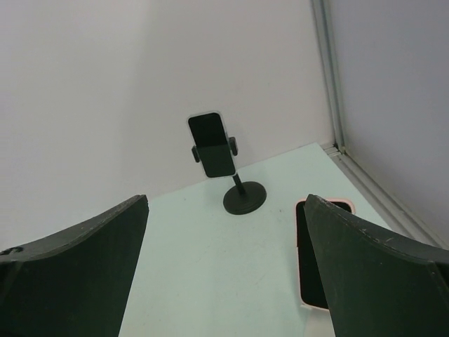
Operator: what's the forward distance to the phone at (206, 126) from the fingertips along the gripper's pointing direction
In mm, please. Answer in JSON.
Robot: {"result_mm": 329}
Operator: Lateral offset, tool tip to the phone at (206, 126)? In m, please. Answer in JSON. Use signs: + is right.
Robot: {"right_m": -0.040}
